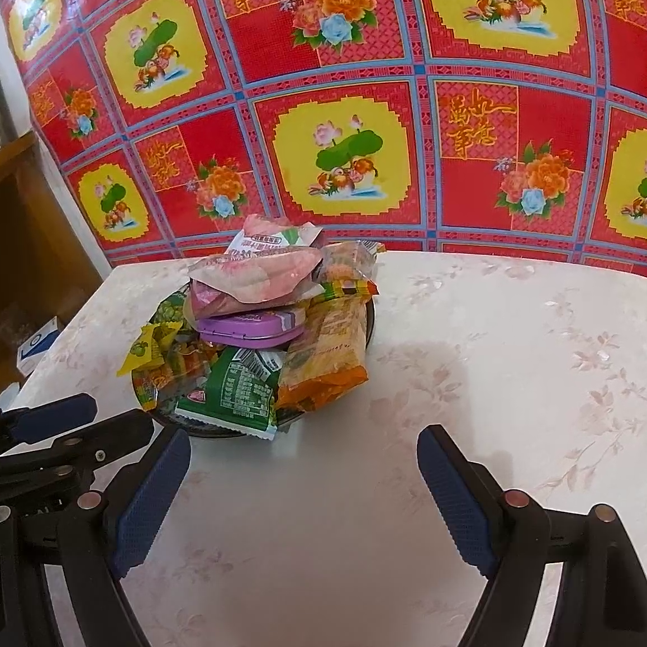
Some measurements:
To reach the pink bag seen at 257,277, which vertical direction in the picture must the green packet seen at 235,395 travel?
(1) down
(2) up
2
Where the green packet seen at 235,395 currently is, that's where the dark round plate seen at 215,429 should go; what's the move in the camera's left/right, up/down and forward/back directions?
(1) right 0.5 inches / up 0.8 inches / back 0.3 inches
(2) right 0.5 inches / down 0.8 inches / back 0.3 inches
1
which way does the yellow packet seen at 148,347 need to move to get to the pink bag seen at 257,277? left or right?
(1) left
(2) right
2
